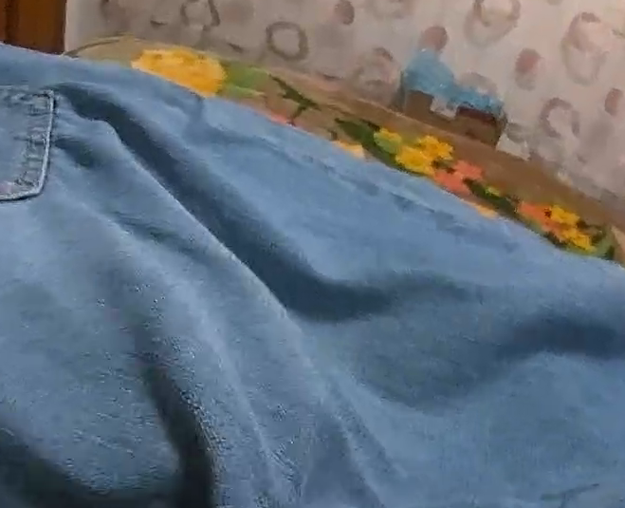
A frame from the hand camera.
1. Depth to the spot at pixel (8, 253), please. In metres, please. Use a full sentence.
The camera sees the spot at pixel (8, 253) at a depth of 0.131 metres.
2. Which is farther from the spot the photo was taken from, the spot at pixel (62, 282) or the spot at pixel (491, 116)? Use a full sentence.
Comparing the spot at pixel (491, 116) and the spot at pixel (62, 282), the more distant object is the spot at pixel (491, 116).
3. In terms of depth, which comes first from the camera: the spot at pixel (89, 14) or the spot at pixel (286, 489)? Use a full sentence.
Of the two, the spot at pixel (89, 14) and the spot at pixel (286, 489), the one nearest the camera is the spot at pixel (286, 489).
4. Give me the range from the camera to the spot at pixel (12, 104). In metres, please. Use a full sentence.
The image puts the spot at pixel (12, 104) at a depth of 0.207 metres.
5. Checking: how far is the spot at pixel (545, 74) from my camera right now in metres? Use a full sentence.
From where the picture was taken, the spot at pixel (545, 74) is about 1.777 metres away.
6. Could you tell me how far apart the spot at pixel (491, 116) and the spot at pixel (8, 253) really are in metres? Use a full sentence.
The spot at pixel (8, 253) lies at a distance from the spot at pixel (491, 116) of about 1.794 metres.
